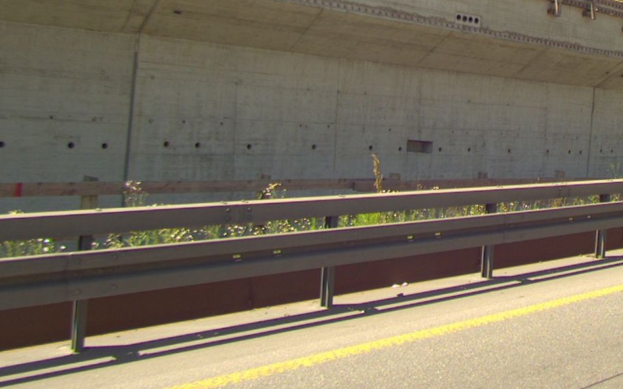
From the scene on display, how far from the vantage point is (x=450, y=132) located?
12.4 meters

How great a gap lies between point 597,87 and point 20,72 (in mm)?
11440

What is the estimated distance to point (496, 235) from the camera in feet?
21.7

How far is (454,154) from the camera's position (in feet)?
41.0

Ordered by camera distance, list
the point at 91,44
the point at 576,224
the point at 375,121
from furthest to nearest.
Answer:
the point at 375,121 → the point at 91,44 → the point at 576,224

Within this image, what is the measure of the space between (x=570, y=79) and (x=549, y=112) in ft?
2.92

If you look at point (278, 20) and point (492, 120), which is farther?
point (492, 120)

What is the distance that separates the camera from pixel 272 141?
10647mm

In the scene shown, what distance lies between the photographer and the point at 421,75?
11906 millimetres

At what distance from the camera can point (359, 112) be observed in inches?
448

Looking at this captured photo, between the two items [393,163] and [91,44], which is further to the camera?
[393,163]

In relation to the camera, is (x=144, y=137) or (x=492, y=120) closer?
(x=144, y=137)

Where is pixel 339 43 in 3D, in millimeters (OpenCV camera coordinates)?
(442, -2303, 10669)

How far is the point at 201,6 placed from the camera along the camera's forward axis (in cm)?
918

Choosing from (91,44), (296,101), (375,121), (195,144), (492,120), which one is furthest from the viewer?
(492,120)

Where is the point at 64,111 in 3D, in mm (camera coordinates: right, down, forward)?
(-3042, -1032, 9176)

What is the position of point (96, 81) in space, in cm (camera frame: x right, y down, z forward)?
(-272, -143, 932)

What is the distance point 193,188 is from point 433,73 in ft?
17.7

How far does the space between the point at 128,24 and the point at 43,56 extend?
1.06 metres

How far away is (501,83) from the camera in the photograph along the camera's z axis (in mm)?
12918

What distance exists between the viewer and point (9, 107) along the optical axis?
8.89 meters

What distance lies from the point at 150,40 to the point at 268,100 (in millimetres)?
1896

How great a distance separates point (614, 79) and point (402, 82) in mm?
5936
